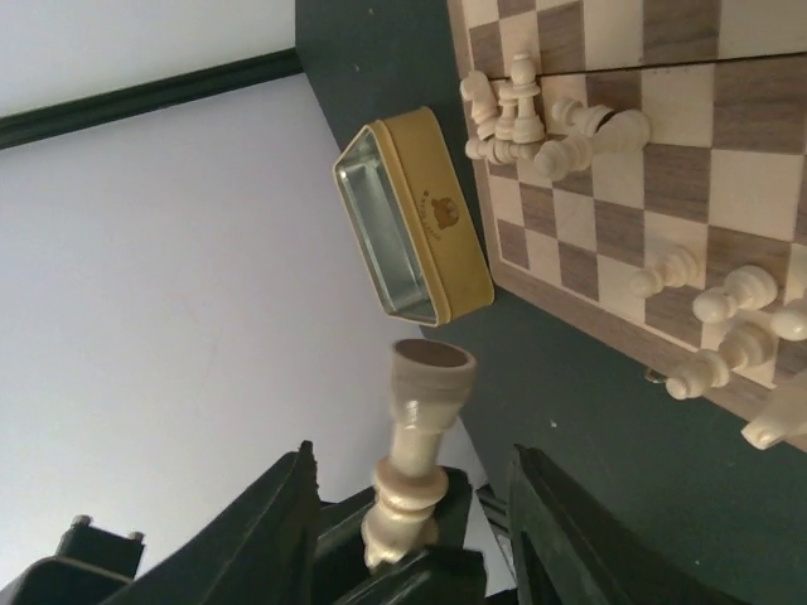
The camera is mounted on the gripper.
Query: In the wrist-mounted camera's picture, how far above or below the tool's aim does the board located at (715, 185) appear? I need it in m. Leave out the unit. Use signs: + is down.
Result: -0.032
Query: I'm aiming for the board located at (715, 185): left or right from here?
Result: right
Query: In image terms, is the yellow tin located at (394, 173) left of the end effector?
Result: yes
Query: What forward distance along the approach axis separates the fingertips from the yellow tin? I need it in m. Leave out the unit.
Result: 0.332
Query: Distance from the jaw tips to the board located at (715, 185) along the approach axis? I need it in m. Leave out the unit.
Result: 0.112
